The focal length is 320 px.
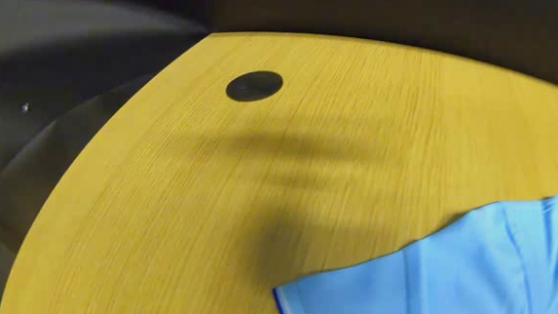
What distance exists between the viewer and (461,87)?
0.273 metres

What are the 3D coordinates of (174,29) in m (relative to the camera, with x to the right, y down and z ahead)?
(-0.148, -0.194, 0.370)

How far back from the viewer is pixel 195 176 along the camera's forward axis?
0.226 m

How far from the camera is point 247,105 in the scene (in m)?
0.281

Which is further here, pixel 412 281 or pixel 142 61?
pixel 142 61

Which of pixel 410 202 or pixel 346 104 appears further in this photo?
pixel 346 104

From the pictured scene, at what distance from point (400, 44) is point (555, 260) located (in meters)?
0.305

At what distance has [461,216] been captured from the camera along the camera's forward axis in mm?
168

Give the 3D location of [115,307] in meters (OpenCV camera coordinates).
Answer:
(-0.112, 0.098, 0.158)

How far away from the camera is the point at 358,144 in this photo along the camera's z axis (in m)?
0.227

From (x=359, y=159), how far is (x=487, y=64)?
0.784 ft

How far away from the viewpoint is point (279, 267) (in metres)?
0.163

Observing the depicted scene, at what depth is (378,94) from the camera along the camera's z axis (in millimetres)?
273

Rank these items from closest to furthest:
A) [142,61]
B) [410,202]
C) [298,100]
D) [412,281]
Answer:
[412,281]
[410,202]
[298,100]
[142,61]

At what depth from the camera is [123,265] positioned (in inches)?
7.06

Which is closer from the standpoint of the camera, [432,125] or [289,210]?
[289,210]

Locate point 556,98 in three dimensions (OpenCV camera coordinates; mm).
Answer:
(311, -100, 253)

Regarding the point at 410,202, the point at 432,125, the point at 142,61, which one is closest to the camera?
the point at 410,202

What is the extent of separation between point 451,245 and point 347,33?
0.287m

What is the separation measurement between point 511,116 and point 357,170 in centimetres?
17.5

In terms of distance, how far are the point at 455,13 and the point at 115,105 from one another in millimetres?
421

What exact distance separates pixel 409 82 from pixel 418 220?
178 millimetres

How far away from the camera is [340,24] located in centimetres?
32.0
